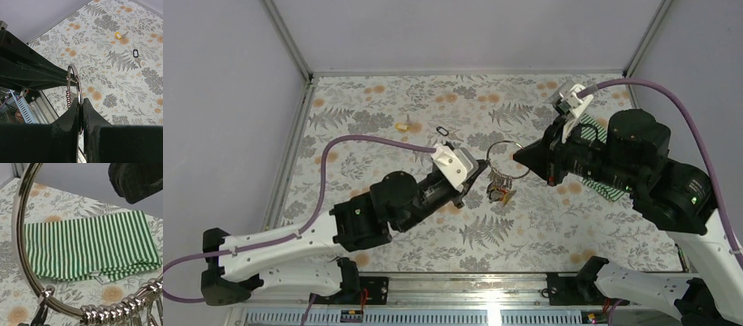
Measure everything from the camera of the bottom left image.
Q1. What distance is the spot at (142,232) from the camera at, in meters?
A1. Its depth is about 0.707 meters.

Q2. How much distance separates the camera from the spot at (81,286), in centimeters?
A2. Depth: 62.1 centimeters.

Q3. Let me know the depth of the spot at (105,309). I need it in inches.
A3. 6.3 inches or so.

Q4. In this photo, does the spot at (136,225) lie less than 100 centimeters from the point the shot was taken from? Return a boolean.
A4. True

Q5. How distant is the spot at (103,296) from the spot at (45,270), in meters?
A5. About 0.121 meters, straight-line.

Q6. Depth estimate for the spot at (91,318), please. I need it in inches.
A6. It's about 6.1 inches away.

